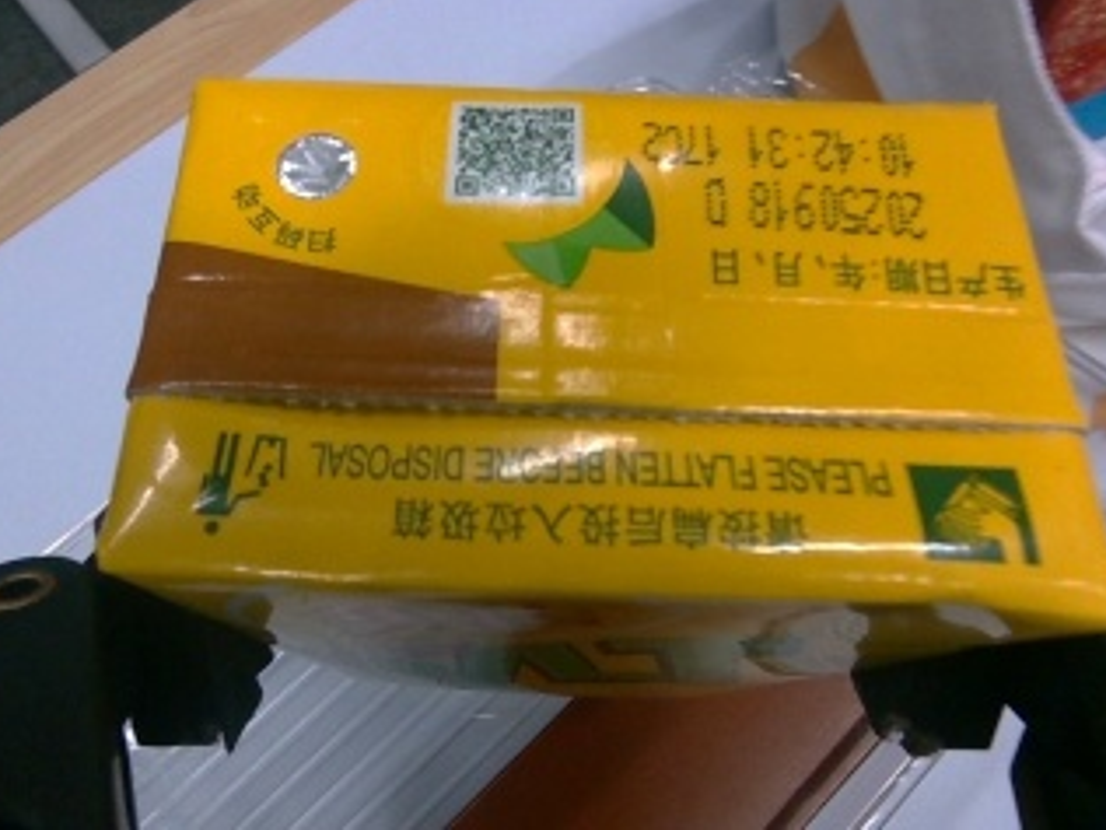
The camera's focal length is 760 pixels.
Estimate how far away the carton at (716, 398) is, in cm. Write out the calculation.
Physical size ≈ 8.3 cm
Edges: (130, 377), (1078, 411)
Size in the image = sqrt((1078 - 130)^2 + (411 - 377)^2) = 949 px
Depth = focal length * physical size / size in the image = 760 * 8.3 / 949 = 6.6 cm
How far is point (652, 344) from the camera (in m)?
0.067
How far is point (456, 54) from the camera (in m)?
0.330
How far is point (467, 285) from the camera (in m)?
0.070
